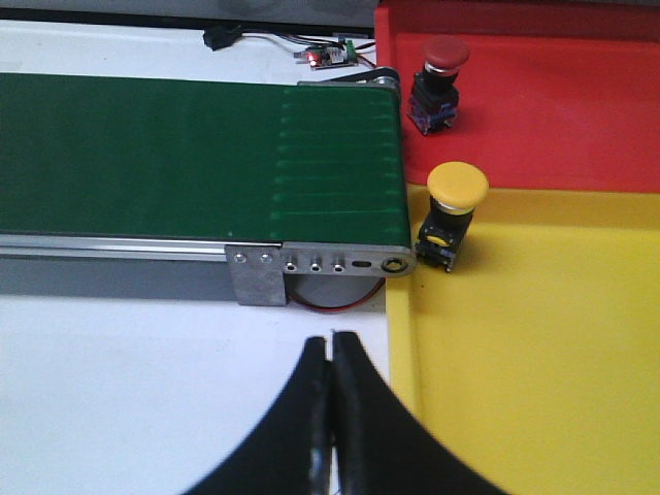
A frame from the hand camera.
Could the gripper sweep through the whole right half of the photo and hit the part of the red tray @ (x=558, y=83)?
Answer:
Yes.
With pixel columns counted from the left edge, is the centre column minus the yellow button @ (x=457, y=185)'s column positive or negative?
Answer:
Negative.
